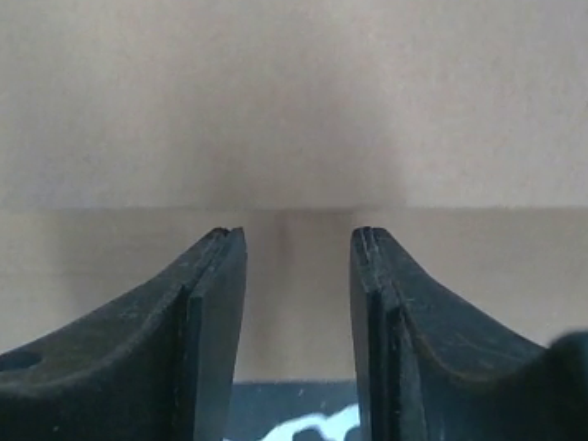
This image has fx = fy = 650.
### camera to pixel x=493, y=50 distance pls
0.133 m

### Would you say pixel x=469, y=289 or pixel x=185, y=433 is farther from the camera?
pixel x=469, y=289

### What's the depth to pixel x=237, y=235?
0.132 m

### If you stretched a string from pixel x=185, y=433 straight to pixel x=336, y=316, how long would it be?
0.131 m

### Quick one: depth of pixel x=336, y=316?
0.205 m

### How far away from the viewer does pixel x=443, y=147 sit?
0.136 m

